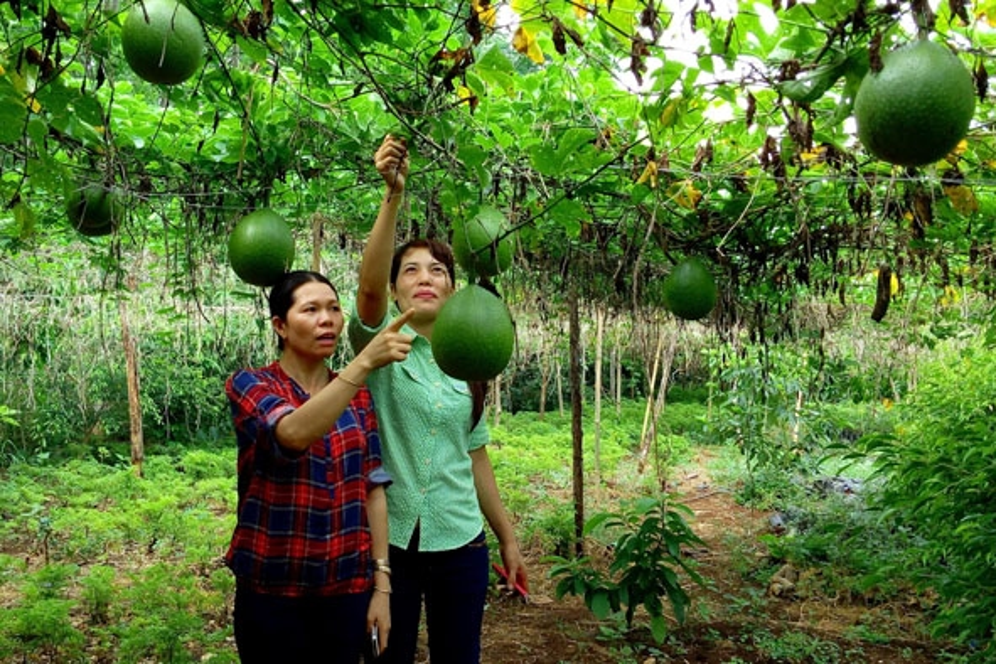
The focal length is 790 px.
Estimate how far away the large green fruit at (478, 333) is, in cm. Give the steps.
Endpoints: (473, 284), (473, 383)
True span ≈ 17.7 cm
Span in the image = 383 − 284 = 99 px
Distance from the camera = focal length × true span ÷ span in the image = 790 × 17.7 ÷ 99 = 141.2 cm
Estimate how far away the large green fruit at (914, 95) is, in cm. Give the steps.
Endpoints: (915, 40), (914, 166)
True span ≈ 15.9 cm
Span in the image = √((915 − 914)² + (166 − 40)²) = 126 px
Distance from the camera = focal length × true span ÷ span in the image = 790 × 15.9 ÷ 126 = 99.7 cm
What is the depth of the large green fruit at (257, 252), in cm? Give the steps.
Endpoints: (261, 209), (261, 287)
True span ≈ 24.2 cm
Span in the image = 287 − 209 = 78 px
Distance from the camera = focal length × true span ÷ span in the image = 790 × 24.2 ÷ 78 = 245.1 cm
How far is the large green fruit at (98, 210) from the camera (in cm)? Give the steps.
Endpoints: (65, 210), (123, 210)
True span ≈ 20.0 cm
Span in the image = 123 − 65 = 58 px
Distance from the camera = focal length × true span ÷ span in the image = 790 × 20.0 ÷ 58 = 272.4 cm
